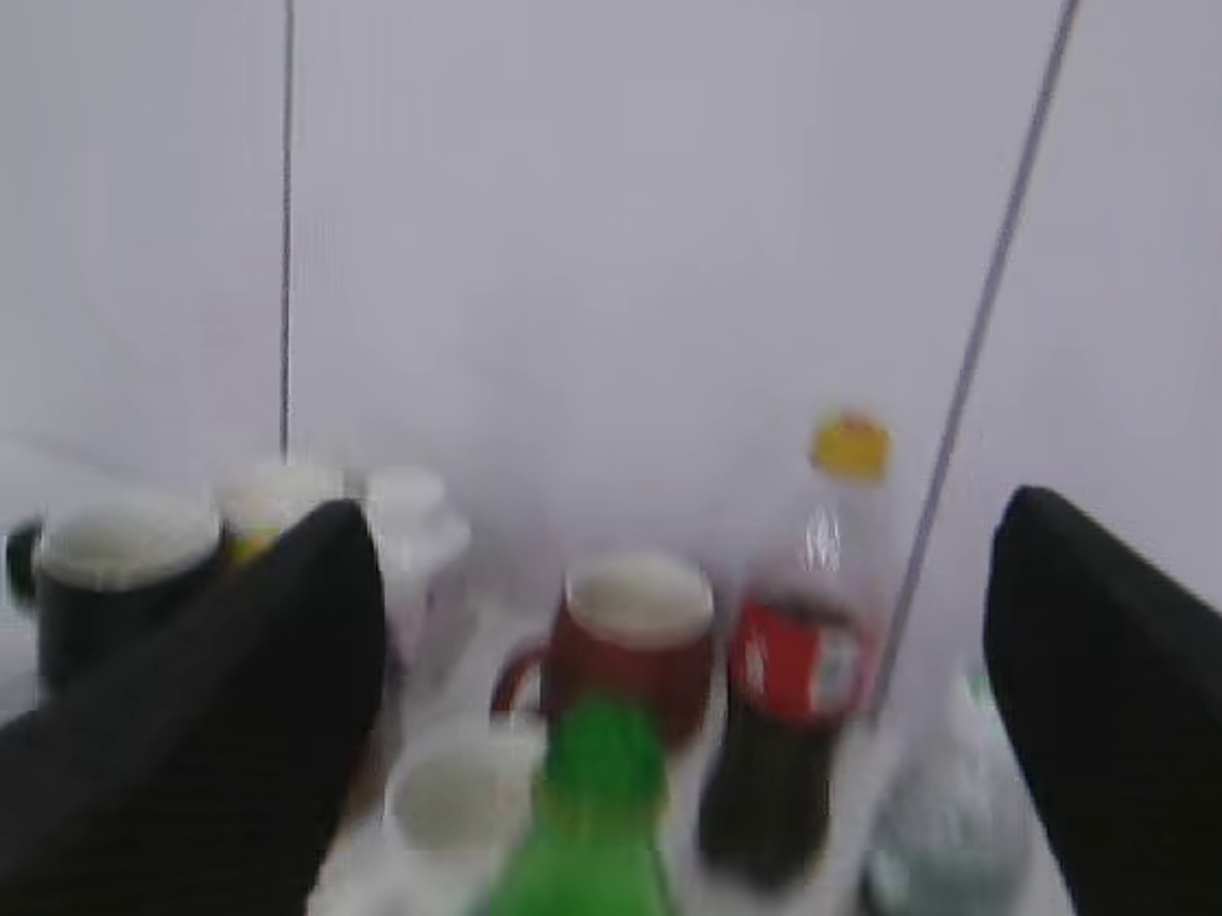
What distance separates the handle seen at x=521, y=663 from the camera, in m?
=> about 0.549m
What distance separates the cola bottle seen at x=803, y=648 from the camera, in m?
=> about 0.413m
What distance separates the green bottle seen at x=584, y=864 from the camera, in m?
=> about 0.340m
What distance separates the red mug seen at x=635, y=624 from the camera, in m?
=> about 0.544m
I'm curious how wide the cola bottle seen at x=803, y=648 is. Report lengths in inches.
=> about 2.2in
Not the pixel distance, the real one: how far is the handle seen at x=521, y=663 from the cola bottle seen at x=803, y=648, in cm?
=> about 19.4cm
